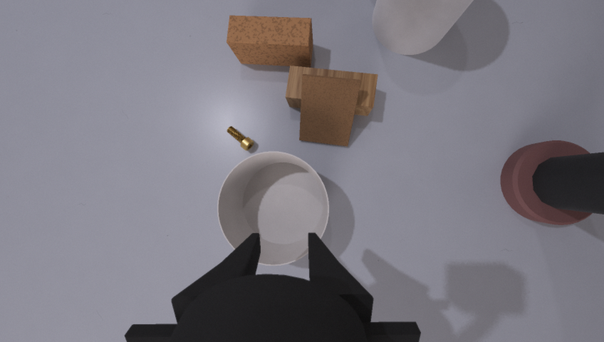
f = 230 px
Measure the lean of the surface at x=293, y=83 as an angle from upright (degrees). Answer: 90
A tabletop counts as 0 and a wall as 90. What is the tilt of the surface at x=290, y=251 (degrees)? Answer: 85
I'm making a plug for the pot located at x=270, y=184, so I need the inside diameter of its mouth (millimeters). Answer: 108
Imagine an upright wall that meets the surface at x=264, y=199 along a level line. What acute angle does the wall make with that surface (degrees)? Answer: 90
